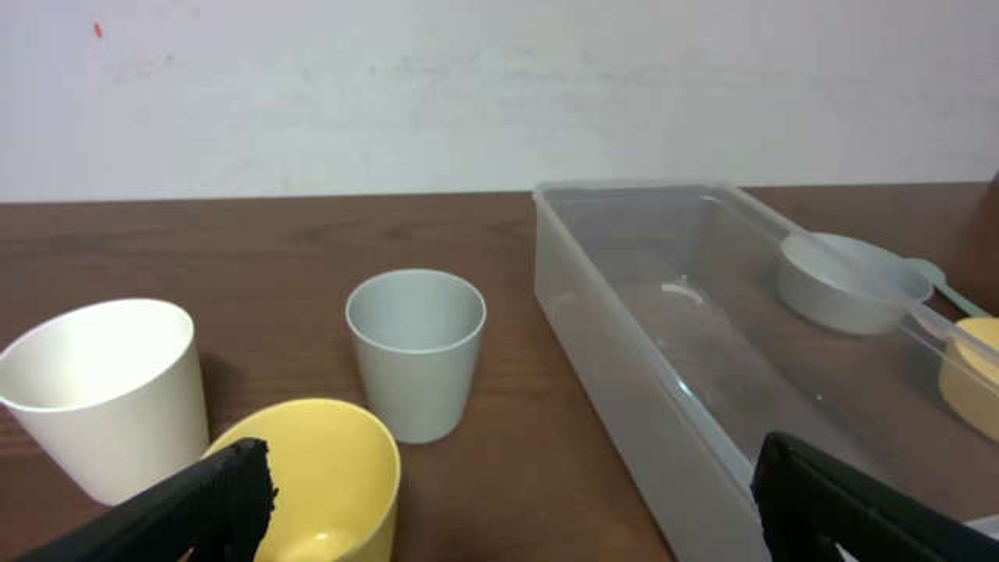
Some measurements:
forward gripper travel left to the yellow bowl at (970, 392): 14.4 cm.
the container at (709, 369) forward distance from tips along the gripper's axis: 24.4 cm.
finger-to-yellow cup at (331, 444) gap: 15.7 cm.
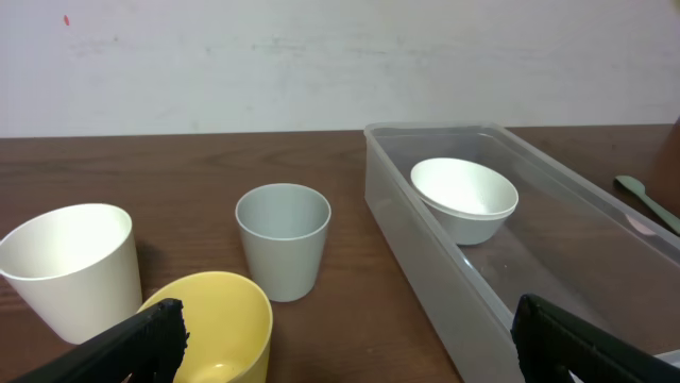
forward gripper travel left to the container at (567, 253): 21.3 cm.
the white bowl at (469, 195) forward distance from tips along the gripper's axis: 30.4 cm.
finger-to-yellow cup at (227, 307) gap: 16.0 cm.
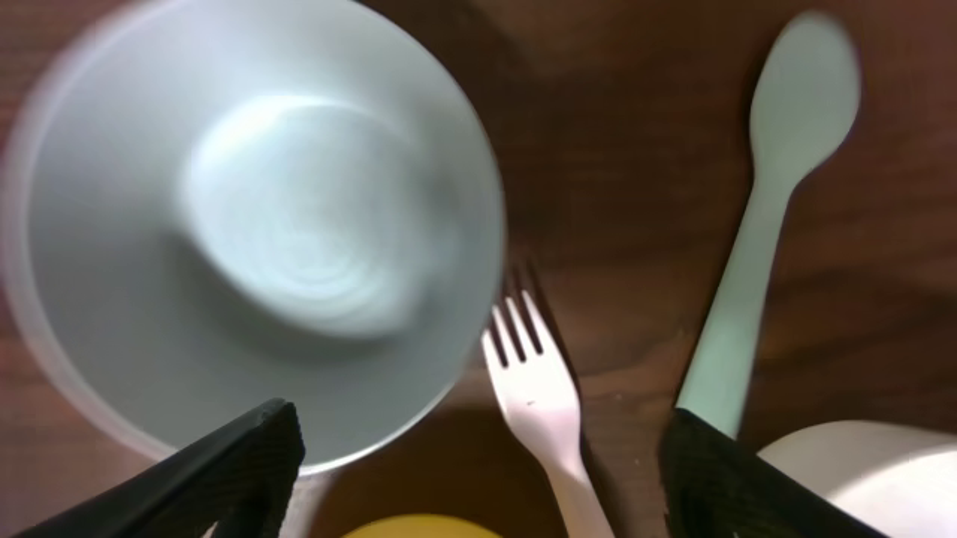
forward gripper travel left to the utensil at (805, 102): 9.9 cm.
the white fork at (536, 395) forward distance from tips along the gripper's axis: 6.0 cm.
